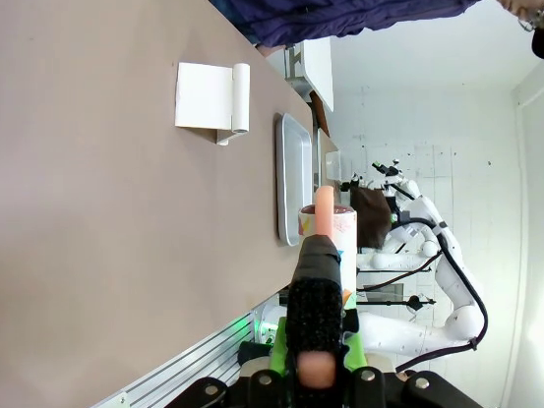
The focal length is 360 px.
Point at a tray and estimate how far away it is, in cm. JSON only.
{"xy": [299, 171], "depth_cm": 112.3}
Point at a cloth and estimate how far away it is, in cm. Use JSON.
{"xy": [285, 11], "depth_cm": 70.5}
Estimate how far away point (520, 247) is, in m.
3.283
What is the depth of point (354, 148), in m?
3.991
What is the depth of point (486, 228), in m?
3.438
